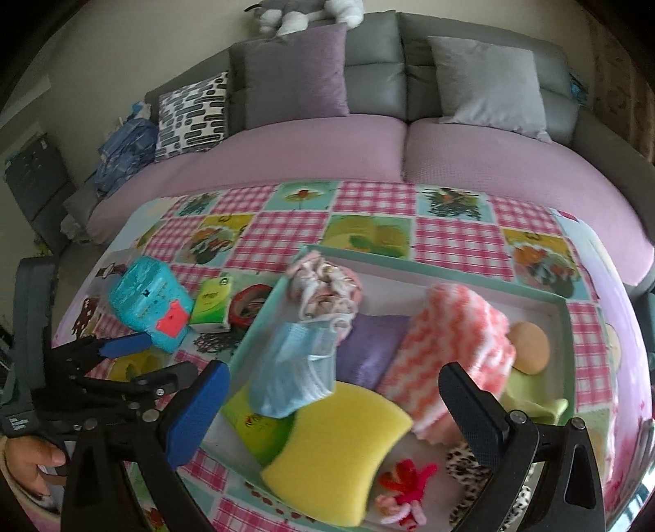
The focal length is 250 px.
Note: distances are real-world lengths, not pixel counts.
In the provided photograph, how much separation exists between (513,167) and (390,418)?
22.01 inches

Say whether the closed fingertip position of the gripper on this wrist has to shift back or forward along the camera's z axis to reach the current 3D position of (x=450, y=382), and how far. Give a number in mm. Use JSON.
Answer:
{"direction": "back", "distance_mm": 39}

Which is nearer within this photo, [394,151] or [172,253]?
[172,253]

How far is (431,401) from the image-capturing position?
0.475 ft

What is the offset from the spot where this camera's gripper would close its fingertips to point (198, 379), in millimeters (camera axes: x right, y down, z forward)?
(-55, 0, -43)

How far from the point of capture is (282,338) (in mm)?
191

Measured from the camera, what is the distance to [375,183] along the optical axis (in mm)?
386

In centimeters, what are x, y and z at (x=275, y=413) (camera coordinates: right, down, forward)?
(-3.6, 8.0, 14.5)

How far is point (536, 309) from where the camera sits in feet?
0.632

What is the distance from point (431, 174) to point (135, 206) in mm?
969

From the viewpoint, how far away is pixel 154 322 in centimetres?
21.2

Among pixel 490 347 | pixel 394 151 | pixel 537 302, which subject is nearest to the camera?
pixel 490 347

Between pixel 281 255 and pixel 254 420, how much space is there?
0.207 meters

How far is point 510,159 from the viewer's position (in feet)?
1.345

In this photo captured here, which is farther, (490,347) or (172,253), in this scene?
(172,253)

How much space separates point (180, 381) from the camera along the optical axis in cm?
14.2

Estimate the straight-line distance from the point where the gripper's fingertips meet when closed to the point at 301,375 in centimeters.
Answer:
2.3

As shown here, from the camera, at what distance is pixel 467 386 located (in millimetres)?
80

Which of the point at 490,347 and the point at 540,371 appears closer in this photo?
the point at 490,347

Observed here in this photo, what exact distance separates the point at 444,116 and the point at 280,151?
52.2 cm

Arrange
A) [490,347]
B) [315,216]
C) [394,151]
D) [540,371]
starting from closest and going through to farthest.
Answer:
1. [490,347]
2. [540,371]
3. [315,216]
4. [394,151]

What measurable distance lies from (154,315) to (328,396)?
0.643 feet

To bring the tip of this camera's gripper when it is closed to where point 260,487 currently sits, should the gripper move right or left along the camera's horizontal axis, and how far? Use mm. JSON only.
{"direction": "left", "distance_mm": 52}

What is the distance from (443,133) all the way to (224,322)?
2.238ft

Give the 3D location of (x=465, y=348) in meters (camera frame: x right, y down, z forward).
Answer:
(0.085, 0.038, 0.141)

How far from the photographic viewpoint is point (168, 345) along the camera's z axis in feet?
0.783

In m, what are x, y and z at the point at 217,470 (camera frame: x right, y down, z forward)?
(-0.103, 0.162, 0.164)
